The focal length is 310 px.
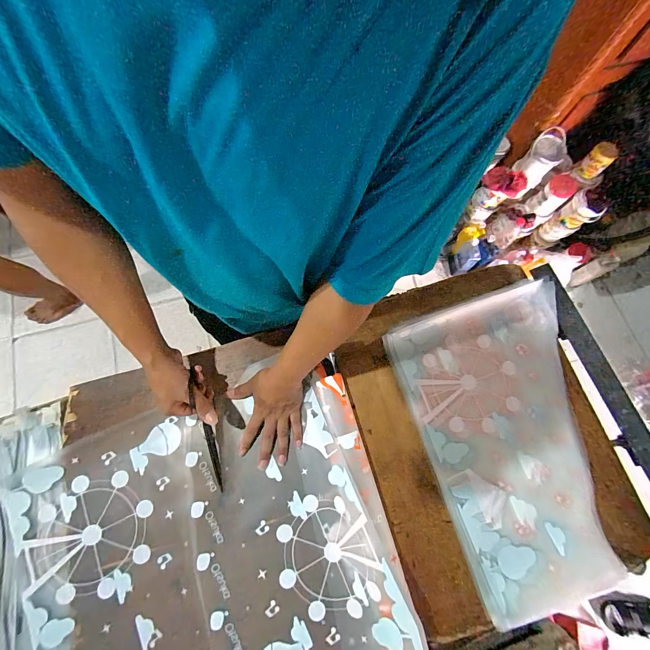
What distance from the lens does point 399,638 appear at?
0.45 m

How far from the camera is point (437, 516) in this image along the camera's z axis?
1.778 ft

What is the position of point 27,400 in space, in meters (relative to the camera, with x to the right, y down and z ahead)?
(-1.279, 0.323, 1.321)

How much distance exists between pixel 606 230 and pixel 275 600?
6.355 ft

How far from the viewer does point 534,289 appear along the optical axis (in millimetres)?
618

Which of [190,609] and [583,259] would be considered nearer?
[190,609]

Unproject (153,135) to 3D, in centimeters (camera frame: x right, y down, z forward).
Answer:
(-11.3, -12.4, 20.2)

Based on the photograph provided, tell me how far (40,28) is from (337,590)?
2.322 ft

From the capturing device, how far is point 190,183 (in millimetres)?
236

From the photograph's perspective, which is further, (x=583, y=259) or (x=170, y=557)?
(x=583, y=259)

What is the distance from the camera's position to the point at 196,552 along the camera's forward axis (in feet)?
1.68

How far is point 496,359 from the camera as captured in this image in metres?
0.61

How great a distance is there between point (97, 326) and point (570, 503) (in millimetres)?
1763

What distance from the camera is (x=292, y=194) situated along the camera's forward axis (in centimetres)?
23.4

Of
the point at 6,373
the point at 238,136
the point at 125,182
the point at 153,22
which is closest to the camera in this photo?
the point at 153,22

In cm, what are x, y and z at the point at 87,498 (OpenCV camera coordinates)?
(-40.4, 29.5, 52.5)

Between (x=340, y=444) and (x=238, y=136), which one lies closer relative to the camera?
(x=238, y=136)

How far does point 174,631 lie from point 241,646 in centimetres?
10.8

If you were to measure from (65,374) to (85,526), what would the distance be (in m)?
1.14

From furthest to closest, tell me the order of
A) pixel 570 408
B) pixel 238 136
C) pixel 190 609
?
pixel 570 408
pixel 190 609
pixel 238 136

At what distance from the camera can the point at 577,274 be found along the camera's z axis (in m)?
1.50

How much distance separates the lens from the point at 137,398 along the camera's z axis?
1.848 ft

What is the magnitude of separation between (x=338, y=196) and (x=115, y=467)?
595 millimetres
